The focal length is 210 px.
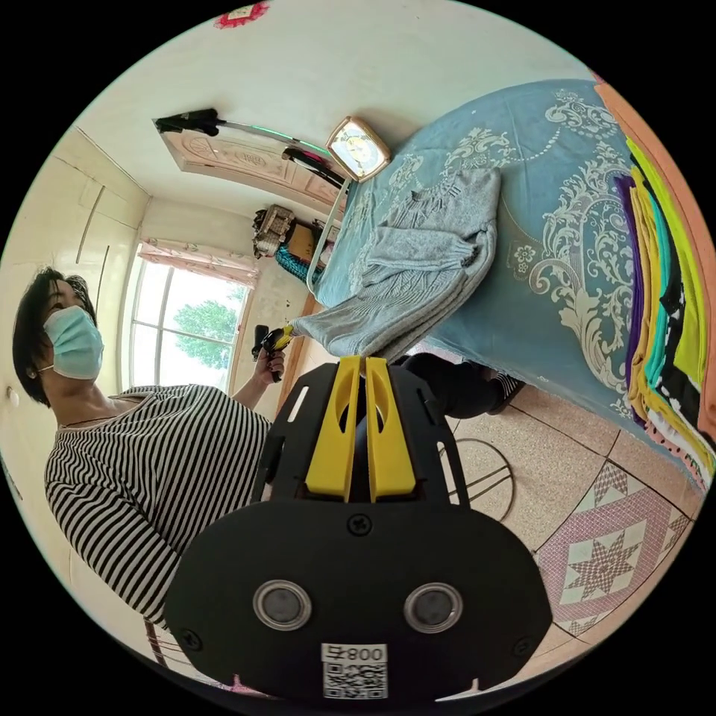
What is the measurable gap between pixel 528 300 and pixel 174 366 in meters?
4.943

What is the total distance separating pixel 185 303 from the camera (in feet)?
9.563

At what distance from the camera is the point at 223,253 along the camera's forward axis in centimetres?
271.0

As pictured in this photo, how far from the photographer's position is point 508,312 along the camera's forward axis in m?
0.333

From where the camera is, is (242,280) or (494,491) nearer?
(494,491)

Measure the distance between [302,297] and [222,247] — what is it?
169.2cm

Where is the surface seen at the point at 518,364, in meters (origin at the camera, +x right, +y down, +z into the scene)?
(0.316, 0.000, 0.348)

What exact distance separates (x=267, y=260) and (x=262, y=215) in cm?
97.5

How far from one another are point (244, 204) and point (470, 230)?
3.383 m

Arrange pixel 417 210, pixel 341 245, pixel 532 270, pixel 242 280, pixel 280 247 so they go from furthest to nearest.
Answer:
1. pixel 242 280
2. pixel 280 247
3. pixel 341 245
4. pixel 417 210
5. pixel 532 270

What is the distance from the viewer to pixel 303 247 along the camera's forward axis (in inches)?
106.31

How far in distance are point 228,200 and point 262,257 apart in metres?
1.139

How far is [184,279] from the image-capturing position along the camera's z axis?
9.043 feet

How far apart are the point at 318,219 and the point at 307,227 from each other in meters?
0.256

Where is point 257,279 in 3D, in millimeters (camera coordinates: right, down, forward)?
(-1773, -1460, 3180)

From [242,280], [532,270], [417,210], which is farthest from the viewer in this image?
[242,280]

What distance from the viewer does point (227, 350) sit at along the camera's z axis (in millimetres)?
3552

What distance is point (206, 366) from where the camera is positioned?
3482mm

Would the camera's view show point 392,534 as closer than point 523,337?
Yes

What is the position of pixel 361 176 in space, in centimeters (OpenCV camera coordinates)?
(0.6, -134.4, 114.4)

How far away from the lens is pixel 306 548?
39 millimetres

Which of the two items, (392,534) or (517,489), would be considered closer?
(392,534)

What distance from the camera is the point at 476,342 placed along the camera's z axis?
1.385 ft
